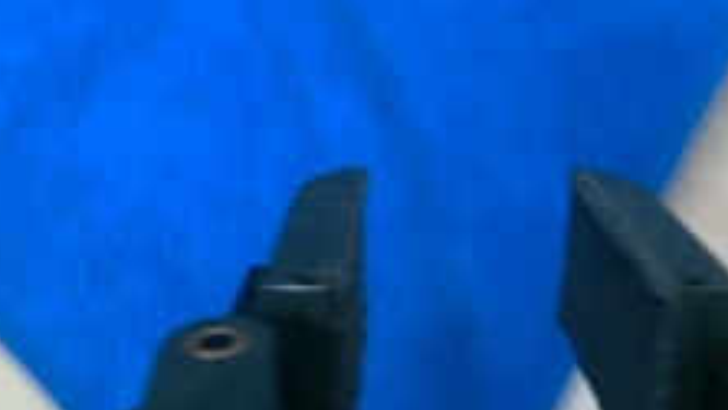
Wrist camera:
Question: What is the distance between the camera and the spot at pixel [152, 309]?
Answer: Along the camera's viewing axis, the spot at pixel [152, 309] is 16.5 cm out.

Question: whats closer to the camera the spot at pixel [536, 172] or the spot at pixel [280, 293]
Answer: Out of the spot at pixel [536, 172] and the spot at pixel [280, 293], closest to the camera is the spot at pixel [280, 293].

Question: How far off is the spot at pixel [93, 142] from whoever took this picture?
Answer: From the lens, the spot at pixel [93, 142] is about 18.5 cm away.

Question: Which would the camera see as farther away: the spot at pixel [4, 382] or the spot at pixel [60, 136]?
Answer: Between the spot at pixel [4, 382] and the spot at pixel [60, 136], the object deeper in the scene is the spot at pixel [60, 136].

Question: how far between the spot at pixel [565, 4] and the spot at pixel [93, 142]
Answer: The spot at pixel [93, 142] lies at a distance from the spot at pixel [565, 4] of about 12.7 cm.

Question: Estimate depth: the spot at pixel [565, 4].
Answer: The camera is separated from the spot at pixel [565, 4] by 18.3 cm.

